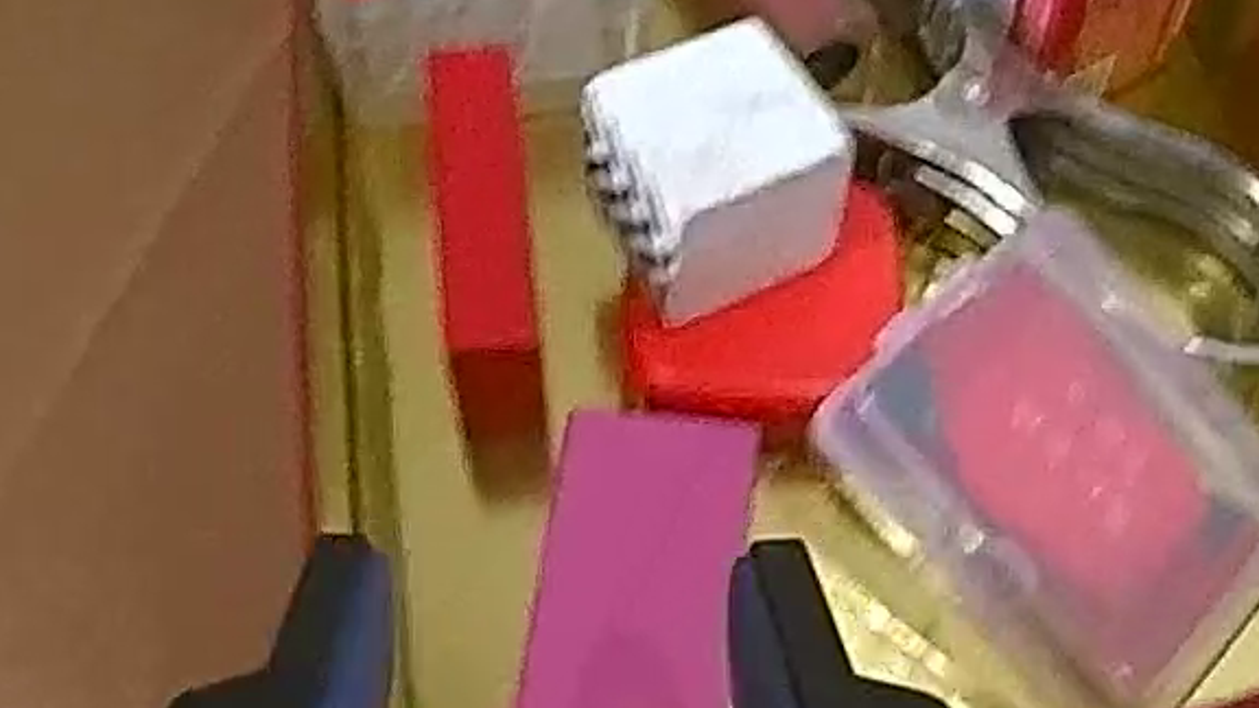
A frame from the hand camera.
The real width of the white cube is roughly 40 millimeters.
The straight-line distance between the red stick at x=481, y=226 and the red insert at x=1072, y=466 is 102 millimeters.
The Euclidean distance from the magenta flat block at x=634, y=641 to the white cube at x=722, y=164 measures 73 millimeters.
